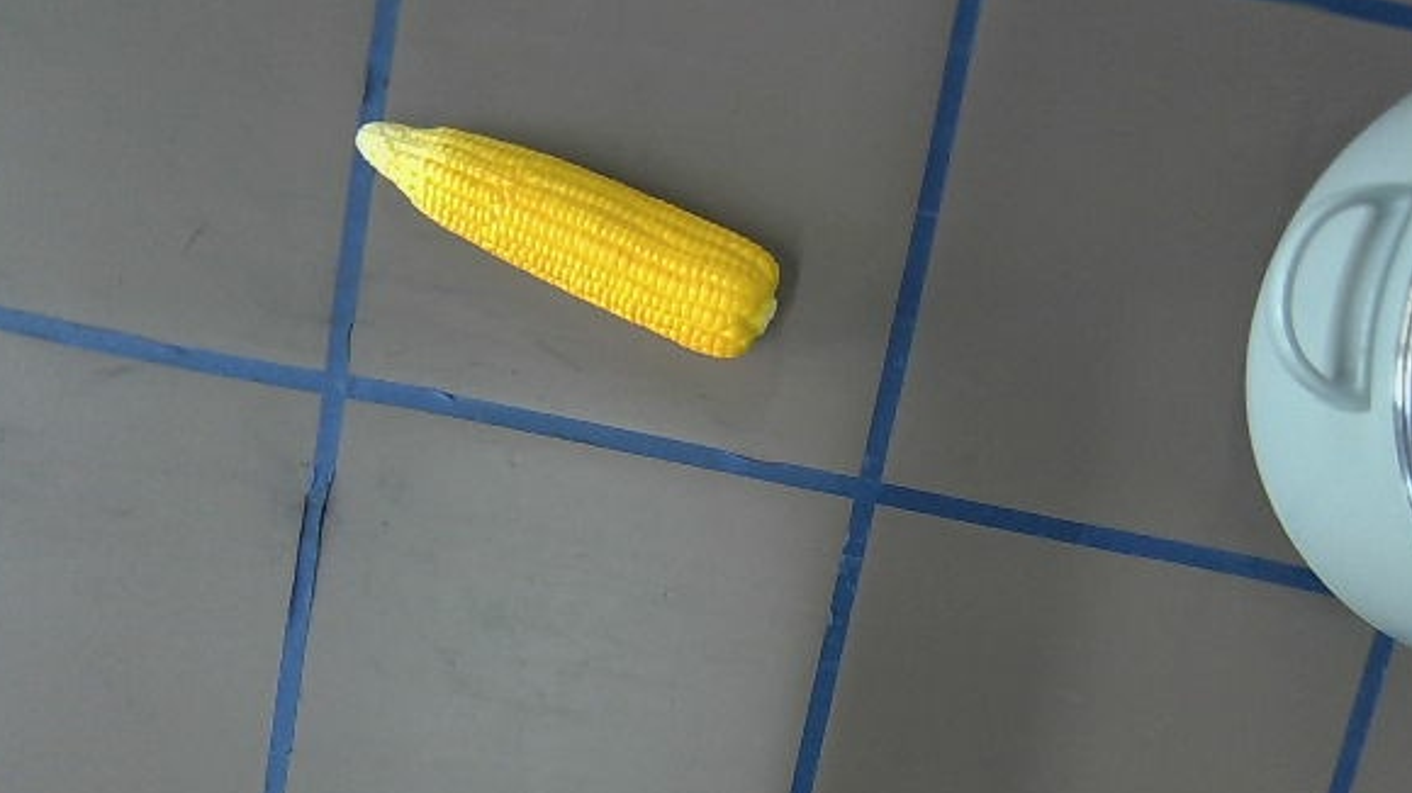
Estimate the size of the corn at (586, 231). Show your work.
True size: about 18.3 cm
Endpoints: (365, 127), (770, 319)
Size in pixels = sqrt((770 - 365)^2 + (319 - 127)^2) = 448 px
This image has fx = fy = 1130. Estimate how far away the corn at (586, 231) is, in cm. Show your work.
Distance from the camera = focal length * true size / size in pixels = 1130 * 18.3 / 448 = 46.2 cm
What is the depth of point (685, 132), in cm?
47.9
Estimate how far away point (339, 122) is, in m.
0.48
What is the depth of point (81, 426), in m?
0.50
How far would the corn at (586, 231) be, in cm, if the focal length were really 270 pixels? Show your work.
Distance from the camera = focal length * true size / size in pixels = 270 * 18.3 / 448 = 11.0 cm
